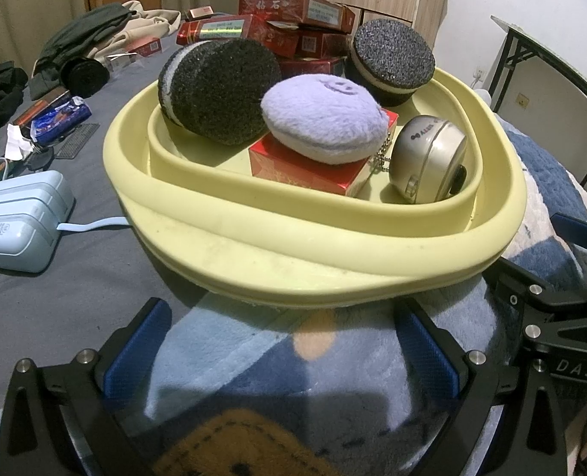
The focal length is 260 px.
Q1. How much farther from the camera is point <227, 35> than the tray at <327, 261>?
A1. 2.2 in.

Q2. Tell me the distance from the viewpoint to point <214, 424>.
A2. 2.9 in.

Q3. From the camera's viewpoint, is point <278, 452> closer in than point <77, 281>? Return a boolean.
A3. True

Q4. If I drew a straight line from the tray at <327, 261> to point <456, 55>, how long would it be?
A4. 83.5 in.

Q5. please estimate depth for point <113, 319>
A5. 3.7 in.

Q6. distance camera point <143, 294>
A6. 4.1 in.

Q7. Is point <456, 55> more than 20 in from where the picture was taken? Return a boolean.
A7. True

